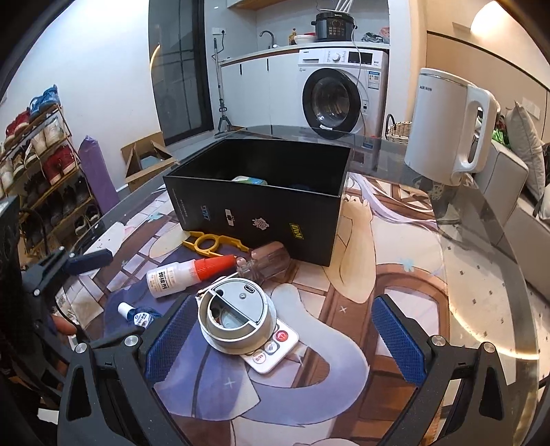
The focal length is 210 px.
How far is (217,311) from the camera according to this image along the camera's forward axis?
138 millimetres

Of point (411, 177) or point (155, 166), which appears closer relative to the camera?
point (411, 177)

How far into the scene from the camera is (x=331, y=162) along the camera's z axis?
0.237 metres

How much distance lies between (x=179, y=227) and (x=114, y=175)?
1417mm

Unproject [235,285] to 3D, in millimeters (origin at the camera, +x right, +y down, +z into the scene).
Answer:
(-36, 34, 148)

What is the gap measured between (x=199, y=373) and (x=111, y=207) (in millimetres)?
1344

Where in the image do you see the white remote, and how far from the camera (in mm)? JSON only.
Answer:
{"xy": [275, 353], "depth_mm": 127}

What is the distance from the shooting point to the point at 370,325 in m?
0.145

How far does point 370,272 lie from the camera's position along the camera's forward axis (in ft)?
0.597

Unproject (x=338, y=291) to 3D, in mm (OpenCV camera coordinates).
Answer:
(45, 45, 170)

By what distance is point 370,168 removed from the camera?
1.177 ft

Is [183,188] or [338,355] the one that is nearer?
[338,355]

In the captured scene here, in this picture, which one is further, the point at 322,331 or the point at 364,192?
the point at 364,192

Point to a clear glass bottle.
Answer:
(266, 262)

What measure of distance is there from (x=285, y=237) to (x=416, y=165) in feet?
1.146

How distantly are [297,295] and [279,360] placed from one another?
5.8cm

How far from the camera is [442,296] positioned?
153 millimetres

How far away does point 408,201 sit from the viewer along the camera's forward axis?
267 mm

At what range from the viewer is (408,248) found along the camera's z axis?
0.201 metres
